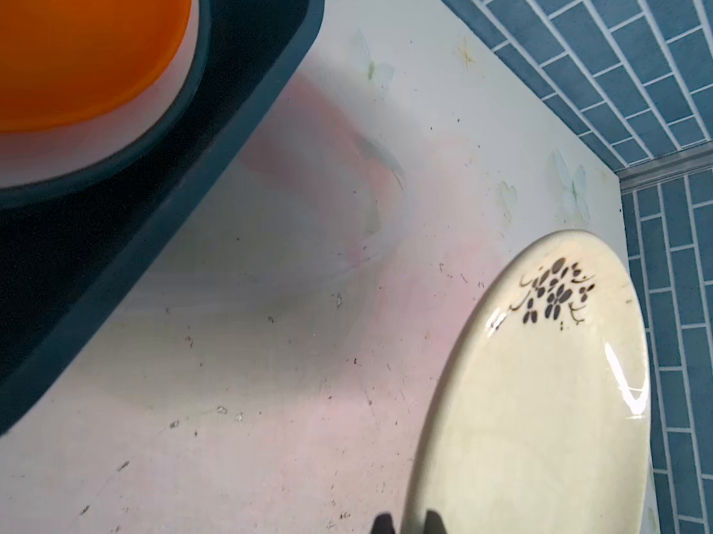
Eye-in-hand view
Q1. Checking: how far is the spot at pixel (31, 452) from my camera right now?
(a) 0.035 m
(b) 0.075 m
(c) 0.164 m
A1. (c)

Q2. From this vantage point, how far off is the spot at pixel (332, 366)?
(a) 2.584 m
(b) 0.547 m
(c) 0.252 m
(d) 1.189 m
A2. (c)

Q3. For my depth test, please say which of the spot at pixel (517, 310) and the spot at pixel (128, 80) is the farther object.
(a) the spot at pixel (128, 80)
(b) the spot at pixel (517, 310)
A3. (a)

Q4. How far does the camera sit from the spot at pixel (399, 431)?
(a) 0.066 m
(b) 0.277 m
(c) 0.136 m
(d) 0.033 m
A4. (b)

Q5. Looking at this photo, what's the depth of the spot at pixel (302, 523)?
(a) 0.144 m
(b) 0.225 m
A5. (b)

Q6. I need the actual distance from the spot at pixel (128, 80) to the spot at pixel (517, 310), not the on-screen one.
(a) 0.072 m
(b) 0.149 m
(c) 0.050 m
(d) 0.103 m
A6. (b)

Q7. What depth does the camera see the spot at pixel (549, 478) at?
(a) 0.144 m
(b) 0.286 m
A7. (a)

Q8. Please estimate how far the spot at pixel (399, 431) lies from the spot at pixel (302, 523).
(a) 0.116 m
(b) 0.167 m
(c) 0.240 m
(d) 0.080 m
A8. (d)

